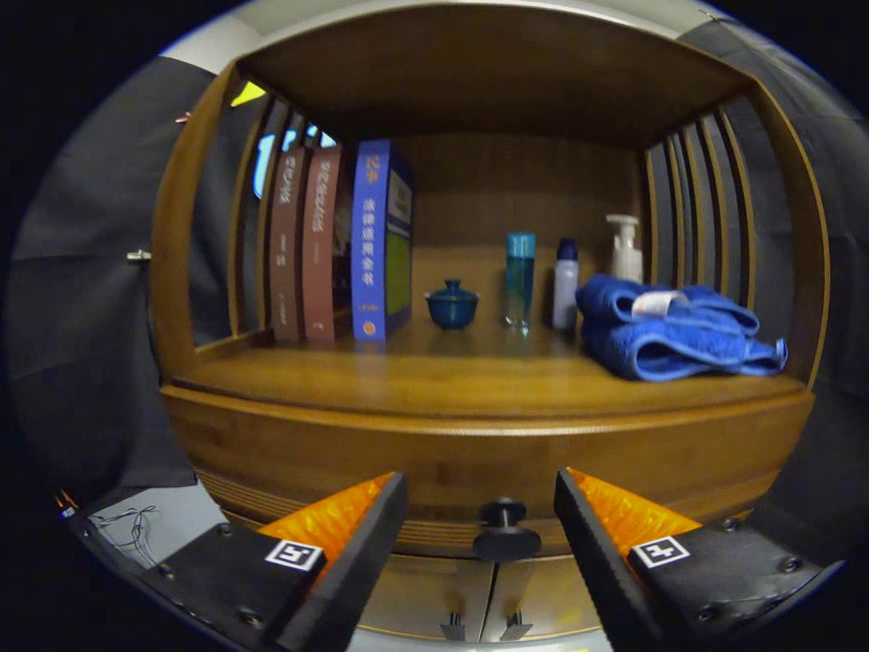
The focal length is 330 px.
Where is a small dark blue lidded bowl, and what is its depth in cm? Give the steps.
Location: (452, 304)
Edge pixels: (433, 322), (471, 290)
Size in the image = √((471 - 433)² + (322 - 290)²) = 50 px
True size ≈ 6.4 cm
Depth = focal length · true size / size in the image = 330 · 6.4 / 50 = 42.2 cm
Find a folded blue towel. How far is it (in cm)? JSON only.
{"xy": [677, 338], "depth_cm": 21.0}
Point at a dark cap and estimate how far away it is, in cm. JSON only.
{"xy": [568, 251], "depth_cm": 40.4}
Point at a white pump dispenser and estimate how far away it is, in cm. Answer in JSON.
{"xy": [628, 249], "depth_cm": 39.7}
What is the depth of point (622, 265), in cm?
40.1
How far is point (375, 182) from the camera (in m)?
0.304
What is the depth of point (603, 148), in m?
0.438
